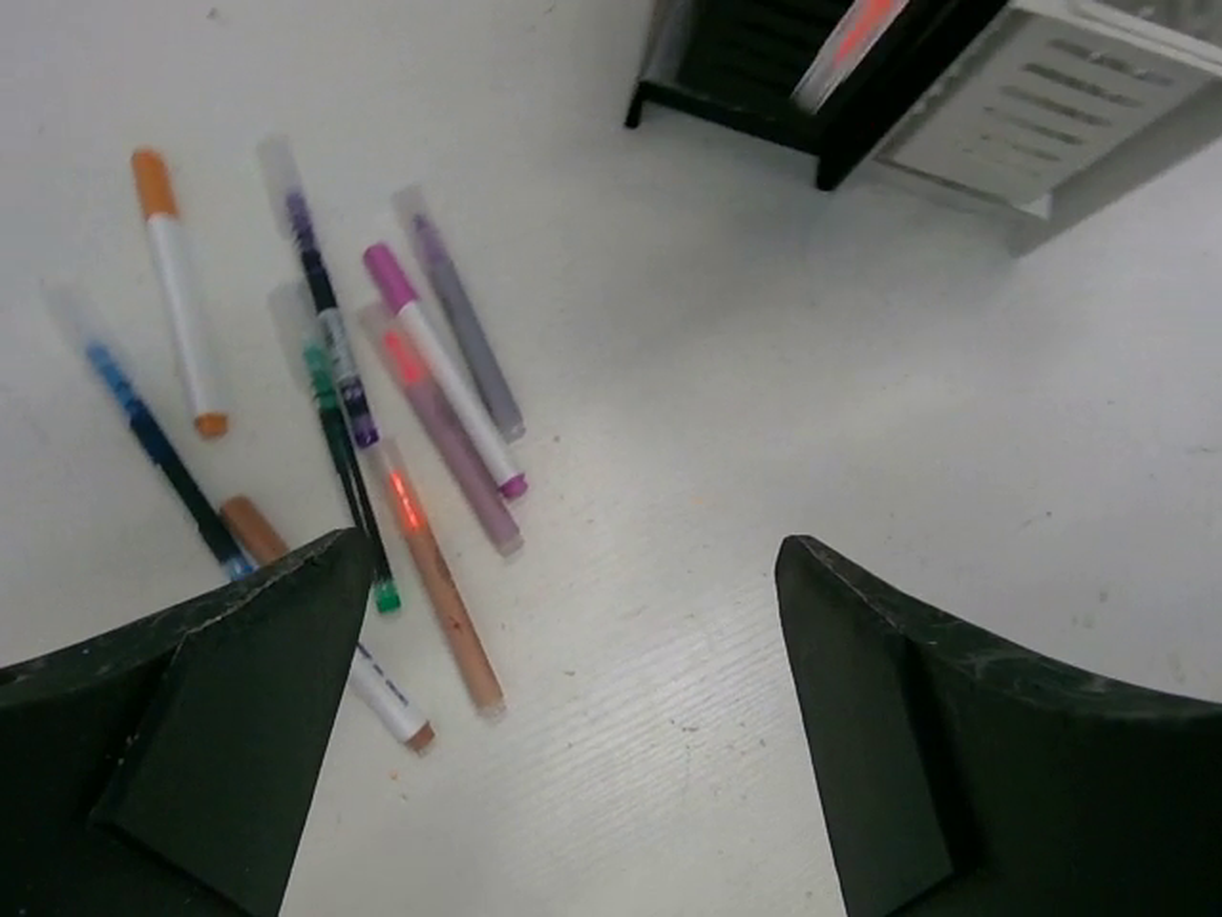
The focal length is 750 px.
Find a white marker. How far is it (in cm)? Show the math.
Location: (172, 258)
Edge pixels: (146, 150), (215, 435)
Size in pixels = sqrt((215 - 146)^2 + (435 - 150)^2) = 293 px
Real size ≈ 12.5 cm
Distance = focal length * real size / size in pixels = 750 * 12.5 / 293 = 32.0 cm
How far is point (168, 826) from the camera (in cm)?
8.3
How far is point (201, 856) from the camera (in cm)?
9.0
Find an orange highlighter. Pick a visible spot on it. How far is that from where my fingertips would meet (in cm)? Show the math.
Where the fingertips would meet: pixel (569, 550), depth ≈ 14.9 cm
Orange highlighter: pixel (485, 692), depth ≈ 29.8 cm
Ahead = object depth - fingertip depth = 29.8 - 14.9 = 14.9 cm
Right of the fingertips ≈ -3.9 cm
Down from the fingertips ≈ 7.3 cm
Straight-line distance = sqrt(ahead^2 + right^2 + down^2) = sqrt(14.9^2 + (-3.9)^2 + 7.3^2) = 17.0 cm
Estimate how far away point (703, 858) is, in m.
0.310
